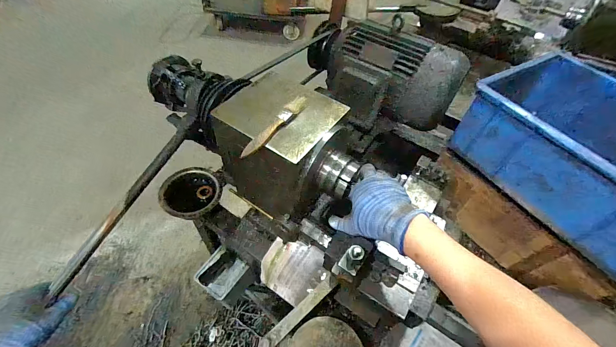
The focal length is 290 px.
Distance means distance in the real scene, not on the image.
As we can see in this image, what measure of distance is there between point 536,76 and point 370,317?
672mm

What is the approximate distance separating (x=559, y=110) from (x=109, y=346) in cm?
164.2

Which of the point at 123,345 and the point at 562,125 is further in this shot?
the point at 123,345

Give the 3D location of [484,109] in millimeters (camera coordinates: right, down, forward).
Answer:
(313, -113, 511)

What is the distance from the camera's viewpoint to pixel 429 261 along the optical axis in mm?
307

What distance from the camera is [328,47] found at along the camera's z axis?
0.76 m

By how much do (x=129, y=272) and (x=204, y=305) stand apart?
37.6 cm

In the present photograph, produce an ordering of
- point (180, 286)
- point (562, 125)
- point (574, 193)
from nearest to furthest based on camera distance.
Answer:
point (574, 193), point (562, 125), point (180, 286)

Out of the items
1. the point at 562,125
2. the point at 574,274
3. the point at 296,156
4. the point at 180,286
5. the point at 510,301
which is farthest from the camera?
the point at 180,286

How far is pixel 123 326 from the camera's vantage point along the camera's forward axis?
46.07 inches

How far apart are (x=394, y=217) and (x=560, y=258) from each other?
0.40m

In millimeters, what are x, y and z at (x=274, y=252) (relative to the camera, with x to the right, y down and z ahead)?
(-73, 171, 621)

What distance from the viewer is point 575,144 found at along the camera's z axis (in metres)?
0.42

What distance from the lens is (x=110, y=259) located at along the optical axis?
1.34 meters

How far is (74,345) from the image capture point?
1182 mm

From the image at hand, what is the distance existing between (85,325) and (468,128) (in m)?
1.53

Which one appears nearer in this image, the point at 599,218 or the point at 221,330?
the point at 599,218

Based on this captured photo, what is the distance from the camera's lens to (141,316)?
1199mm

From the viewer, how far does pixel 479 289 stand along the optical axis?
267mm

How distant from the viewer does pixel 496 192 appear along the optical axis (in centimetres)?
55.7

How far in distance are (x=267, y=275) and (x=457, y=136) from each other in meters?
0.49

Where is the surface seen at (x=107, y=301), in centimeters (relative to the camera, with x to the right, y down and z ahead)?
(-84.6, 54.1, 121.5)

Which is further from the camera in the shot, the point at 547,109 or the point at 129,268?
the point at 129,268
